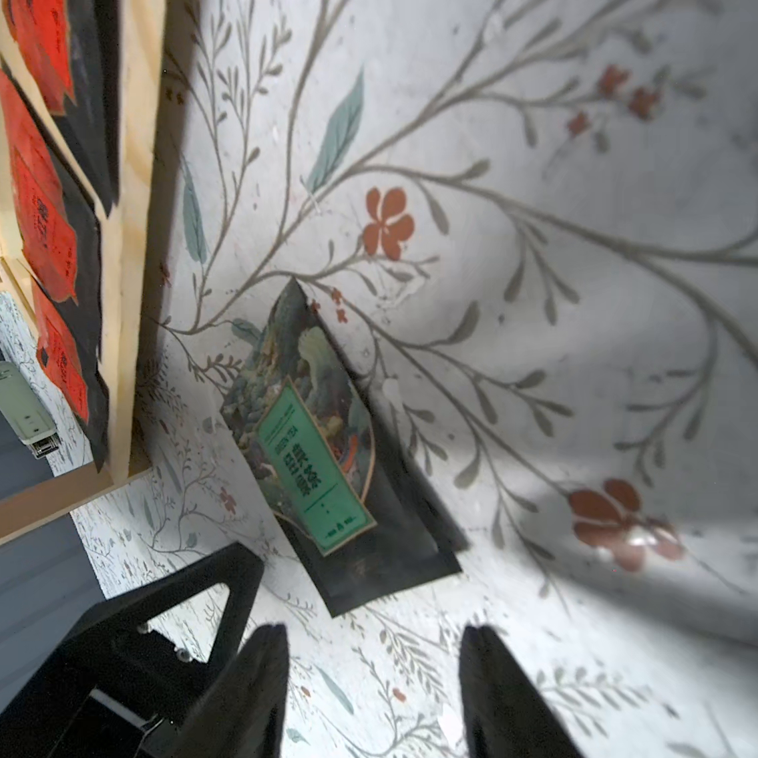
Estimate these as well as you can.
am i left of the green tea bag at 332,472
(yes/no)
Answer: No.
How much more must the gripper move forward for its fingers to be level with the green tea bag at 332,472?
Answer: 5.1 centimetres.
